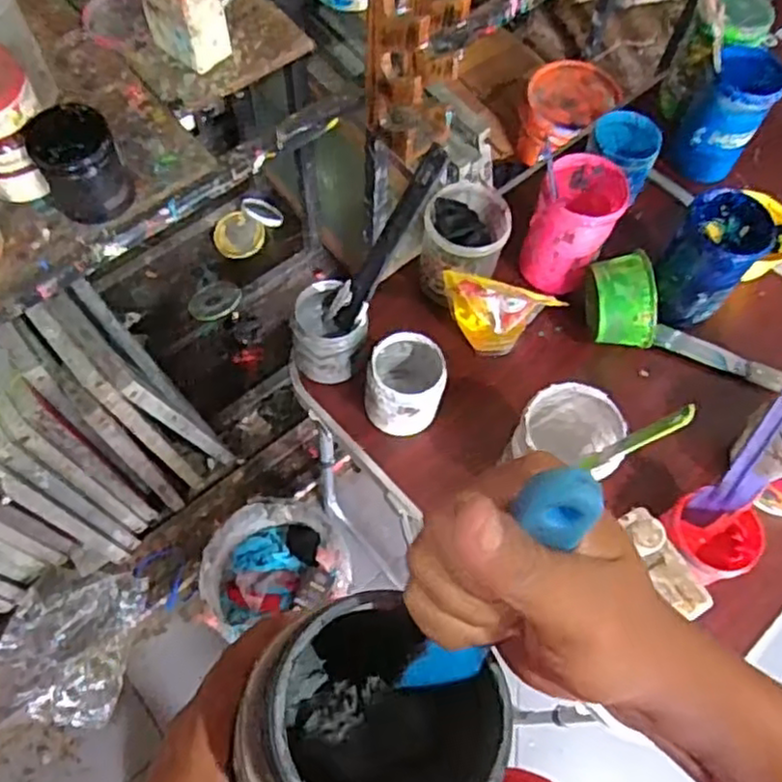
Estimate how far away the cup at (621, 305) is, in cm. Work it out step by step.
Edges: (637, 250), (637, 348)
Real size ≈ 11.3 cm
Apparent size = 348 - 250 = 98 px
Focal length ≈ 700 px
Depth = focal length · real size / apparent size = 700 · 11.3 / 98 = 80.7 cm
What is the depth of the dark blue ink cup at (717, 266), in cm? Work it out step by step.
Edges: (767, 208), (660, 322)
Real size ≈ 18.8 cm
Apparent size = √((767 - 660)² + (322 - 208)²) = 156 px
Depth = focal length · real size / apparent size = 700 · 18.8 / 156 = 84.4 cm
